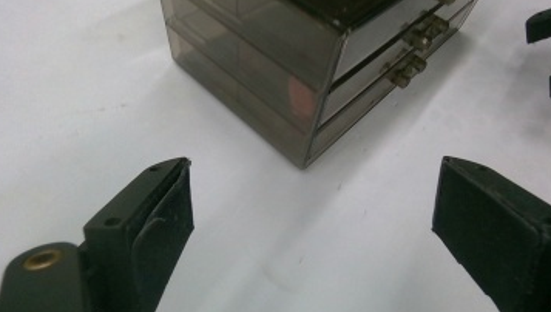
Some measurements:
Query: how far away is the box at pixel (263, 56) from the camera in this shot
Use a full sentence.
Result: The estimated depth of the box at pixel (263, 56) from the camera is 0.173 m.
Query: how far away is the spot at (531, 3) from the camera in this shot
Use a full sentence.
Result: The estimated depth of the spot at (531, 3) from the camera is 0.361 m.
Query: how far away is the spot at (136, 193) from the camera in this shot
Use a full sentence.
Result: The estimated depth of the spot at (136, 193) from the camera is 0.076 m.
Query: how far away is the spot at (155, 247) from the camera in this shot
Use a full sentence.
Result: The estimated depth of the spot at (155, 247) from the camera is 0.075 m.
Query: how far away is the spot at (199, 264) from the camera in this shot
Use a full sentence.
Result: The estimated depth of the spot at (199, 264) from the camera is 0.179 m.
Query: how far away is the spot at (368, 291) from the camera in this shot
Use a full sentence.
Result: The estimated depth of the spot at (368, 291) from the camera is 0.181 m.
